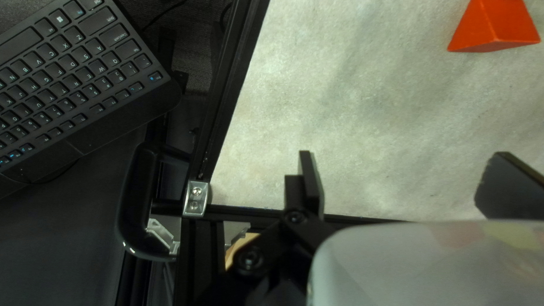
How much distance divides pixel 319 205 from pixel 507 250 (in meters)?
0.06

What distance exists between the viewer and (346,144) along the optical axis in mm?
288

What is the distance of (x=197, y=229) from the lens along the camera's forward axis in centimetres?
27.7

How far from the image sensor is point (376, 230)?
80mm

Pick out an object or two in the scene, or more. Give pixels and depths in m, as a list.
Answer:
- black keyboard (68,79): 0.356 m
- tabletop (340,102): 0.254 m

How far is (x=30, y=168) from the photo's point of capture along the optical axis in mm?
432

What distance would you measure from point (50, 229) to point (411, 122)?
0.66 meters

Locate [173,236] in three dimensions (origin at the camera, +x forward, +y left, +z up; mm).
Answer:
(262, 86, -72)

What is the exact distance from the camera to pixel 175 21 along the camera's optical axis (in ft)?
3.17

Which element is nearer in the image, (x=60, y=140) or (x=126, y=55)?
(x=126, y=55)

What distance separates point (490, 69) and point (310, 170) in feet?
0.77

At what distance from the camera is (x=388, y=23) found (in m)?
0.22

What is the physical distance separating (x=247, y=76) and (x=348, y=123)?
10.3 centimetres

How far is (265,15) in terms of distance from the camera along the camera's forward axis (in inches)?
7.76

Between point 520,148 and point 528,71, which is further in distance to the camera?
point 520,148

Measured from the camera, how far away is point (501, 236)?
7.7 cm

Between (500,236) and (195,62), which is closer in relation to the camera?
(500,236)

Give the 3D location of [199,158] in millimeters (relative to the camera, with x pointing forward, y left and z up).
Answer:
(267, 65, -4)
